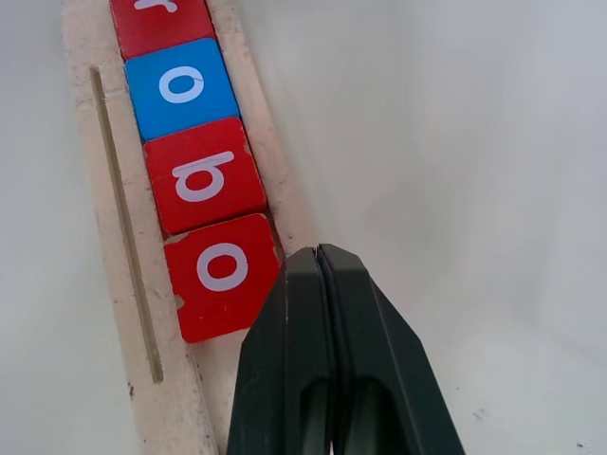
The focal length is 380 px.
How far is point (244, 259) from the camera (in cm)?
10.2
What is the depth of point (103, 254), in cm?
11.0
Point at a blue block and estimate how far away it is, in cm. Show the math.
Location: (174, 101)
Opposite edges: (131, 101), (227, 75)
Size in pixels = sqrt((227 - 131)^2 + (101 - 75)^2) = 99 px
True size ≈ 3.2 cm
Depth = focal length * true size / size in pixels = 380 * 3.2 / 99 = 12.3 cm
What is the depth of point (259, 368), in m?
0.061
